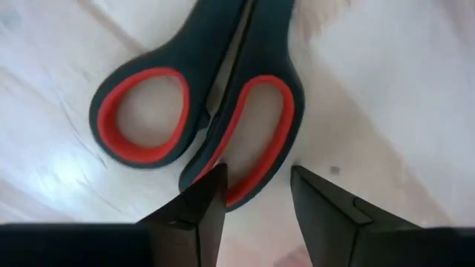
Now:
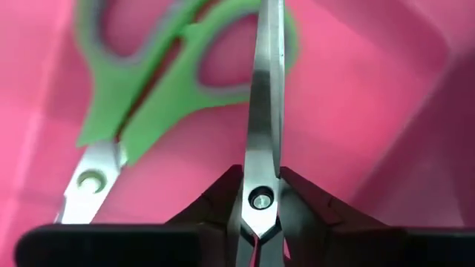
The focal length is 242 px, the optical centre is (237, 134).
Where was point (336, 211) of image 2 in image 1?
on the gripper
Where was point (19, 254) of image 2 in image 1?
on the gripper
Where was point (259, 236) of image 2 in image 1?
out of view
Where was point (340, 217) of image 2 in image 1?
on the gripper
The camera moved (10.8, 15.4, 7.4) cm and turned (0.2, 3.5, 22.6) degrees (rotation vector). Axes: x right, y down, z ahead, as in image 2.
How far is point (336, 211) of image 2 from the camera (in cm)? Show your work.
Same point in image 1: it moves with the camera, so can't triangulate
Estimated depth ~ 6.4 cm
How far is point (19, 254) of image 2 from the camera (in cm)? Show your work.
Same point in image 1: it moves with the camera, so can't triangulate
Estimated depth ~ 3.5 cm
